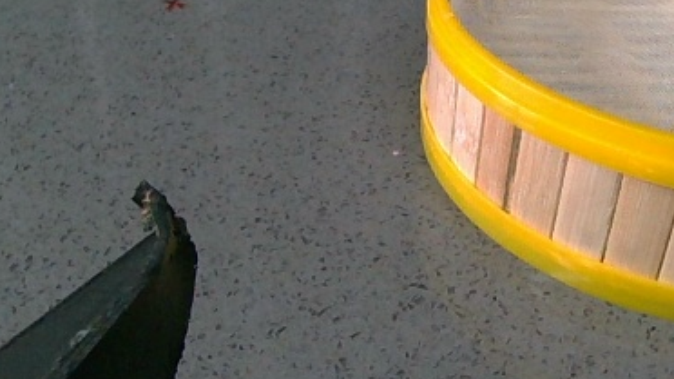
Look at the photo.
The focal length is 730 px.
Project the fingertip-to-basket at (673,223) vector onto the approach axis: how long is it, in centimeters? Answer in JSON.
Answer: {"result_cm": 9.1}
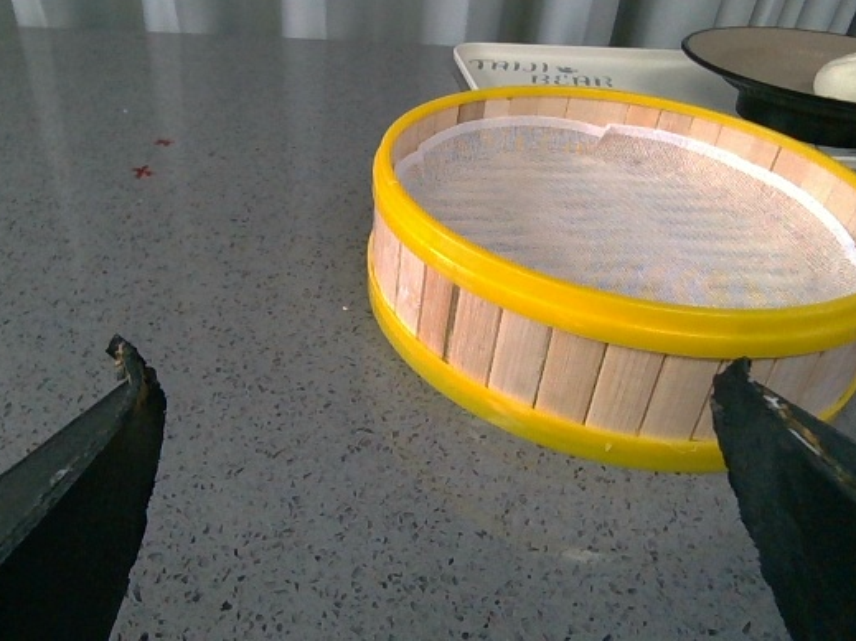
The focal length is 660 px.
Project the fingertip-to-basket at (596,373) vector onto the approach axis: how long is it, in centimeters? Answer in JSON.
Answer: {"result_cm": 9.0}
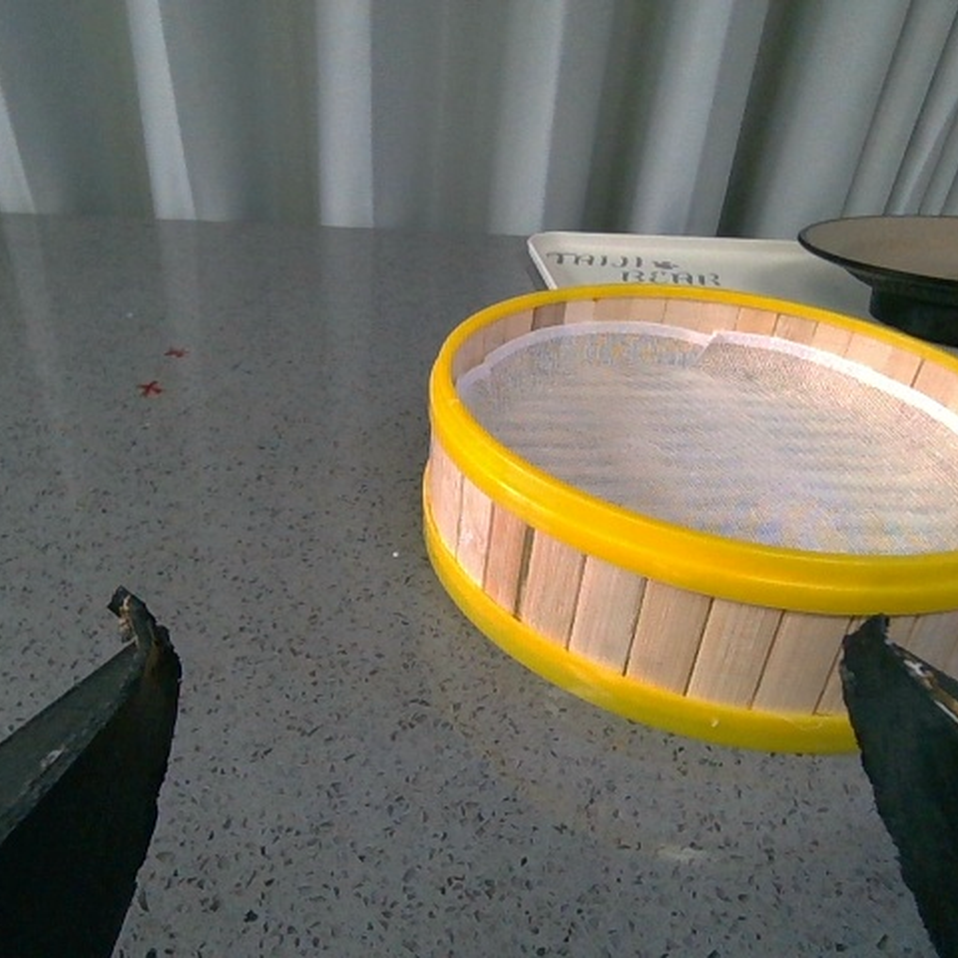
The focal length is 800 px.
Project the fingertip-to-basket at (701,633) vector onto the approach axis: how long is it, in centimeters? Answer in JSON.
Answer: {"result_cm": 9.0}
